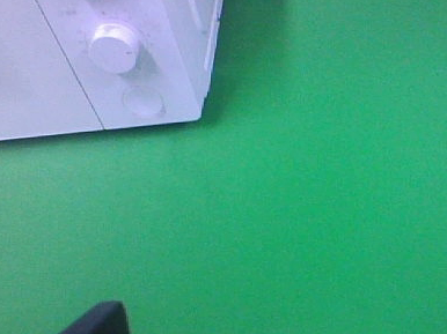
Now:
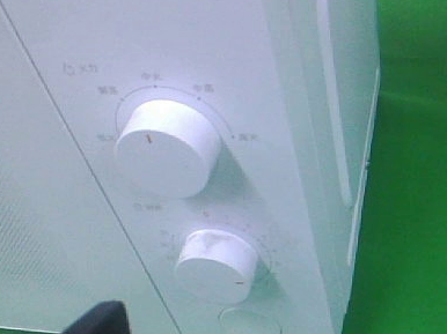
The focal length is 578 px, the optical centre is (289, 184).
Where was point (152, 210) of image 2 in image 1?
[70, 14]
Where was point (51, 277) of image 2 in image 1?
[7, 84]
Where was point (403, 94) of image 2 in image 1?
out of view
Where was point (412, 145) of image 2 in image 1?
[251, 7]
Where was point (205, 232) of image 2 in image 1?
[104, 25]
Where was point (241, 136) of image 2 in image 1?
out of view
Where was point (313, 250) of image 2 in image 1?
[171, 31]
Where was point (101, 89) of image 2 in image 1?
out of view
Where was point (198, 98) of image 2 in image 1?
out of view
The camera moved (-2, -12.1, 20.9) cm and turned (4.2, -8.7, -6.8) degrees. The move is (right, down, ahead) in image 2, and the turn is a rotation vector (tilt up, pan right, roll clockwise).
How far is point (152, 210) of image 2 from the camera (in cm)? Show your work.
Same point in image 1: (70, 14)
Lens distortion: small
With the camera's turn undone = (70, 14) rotated by (-4.2, 8.7, 6.8) degrees = (186, 47)
Disparity in y = 47 − 210 = -163 px
Pixels from centre = 47 − 184 = -137 px
Depth = (focal length × move down − pixels from centre × move ahead) ÷ disparity = (578 × (-12.1) − (-137) × 20.9) ÷ (-163) = (-6993.8 − (-2863.3)) ÷ (-163) = -4130.5 ÷ (-163) = 25.3 cm
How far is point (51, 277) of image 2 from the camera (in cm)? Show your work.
Same point in image 1: (7, 84)
Lens distortion: small
With the camera's turn undone = (7, 84) rotated by (-4.2, 8.7, 6.8) degrees = (121, 106)
Disparity in y = 106 − 277 = -171 px
Pixels from centre = 106 − 184 = -78 px
Depth = (focal length × move down − pixels from centre × move ahead) ÷ disparity = (578 × (-12.1) − (-78) × 20.9) ÷ (-171) = (-6993.8 − (-1630.2)) ÷ (-171) = -5363.6 ÷ (-171) = 31.4 cm
